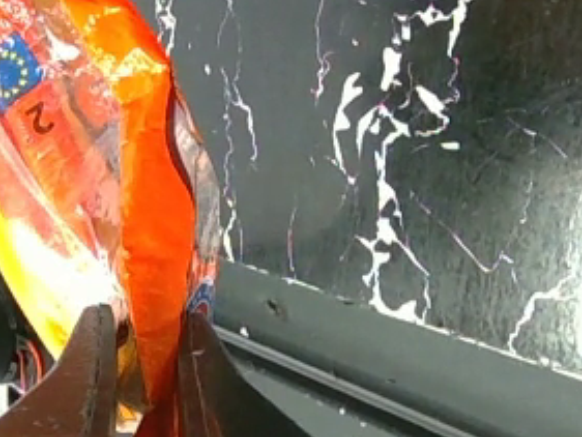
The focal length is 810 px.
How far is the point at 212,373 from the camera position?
10.9cm

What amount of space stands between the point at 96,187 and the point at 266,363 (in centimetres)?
22.6

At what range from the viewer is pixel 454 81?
275 mm

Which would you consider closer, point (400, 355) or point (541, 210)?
point (541, 210)

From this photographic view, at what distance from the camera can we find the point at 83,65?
0.480 feet

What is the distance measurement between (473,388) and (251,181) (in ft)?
0.388

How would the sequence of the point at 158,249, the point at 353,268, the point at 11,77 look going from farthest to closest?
the point at 353,268, the point at 11,77, the point at 158,249

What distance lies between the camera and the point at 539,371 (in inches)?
10.85

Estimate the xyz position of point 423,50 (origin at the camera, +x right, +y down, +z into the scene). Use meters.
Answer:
(0.043, -0.056, 0.281)

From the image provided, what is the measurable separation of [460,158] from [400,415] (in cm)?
10.3

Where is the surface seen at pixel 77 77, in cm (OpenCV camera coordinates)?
(-4.0, -2.6, 14.7)

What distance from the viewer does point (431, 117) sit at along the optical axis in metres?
0.283

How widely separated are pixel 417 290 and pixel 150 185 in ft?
0.578

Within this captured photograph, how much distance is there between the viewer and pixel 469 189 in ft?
0.908

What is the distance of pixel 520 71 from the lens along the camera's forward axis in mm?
260

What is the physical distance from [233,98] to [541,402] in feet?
0.543

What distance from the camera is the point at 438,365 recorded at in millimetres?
308

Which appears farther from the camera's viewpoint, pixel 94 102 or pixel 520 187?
pixel 520 187

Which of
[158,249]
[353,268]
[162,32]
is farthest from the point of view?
[162,32]

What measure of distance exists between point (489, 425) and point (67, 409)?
22.9 cm

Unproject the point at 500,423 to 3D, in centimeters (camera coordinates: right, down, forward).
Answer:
(7.1, 7.1, 29.3)

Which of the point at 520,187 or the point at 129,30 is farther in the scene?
the point at 520,187

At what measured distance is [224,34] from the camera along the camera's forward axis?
341 millimetres
